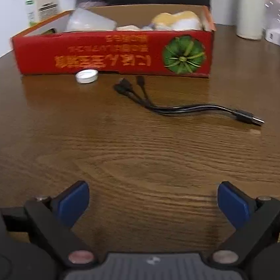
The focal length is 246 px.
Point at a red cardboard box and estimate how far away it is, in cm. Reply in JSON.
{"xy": [116, 57], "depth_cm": 34.1}
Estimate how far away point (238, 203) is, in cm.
10.4
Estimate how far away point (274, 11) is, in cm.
54.9
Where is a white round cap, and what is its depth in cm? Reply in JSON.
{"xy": [86, 76], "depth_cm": 34.2}
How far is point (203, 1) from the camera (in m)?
0.520
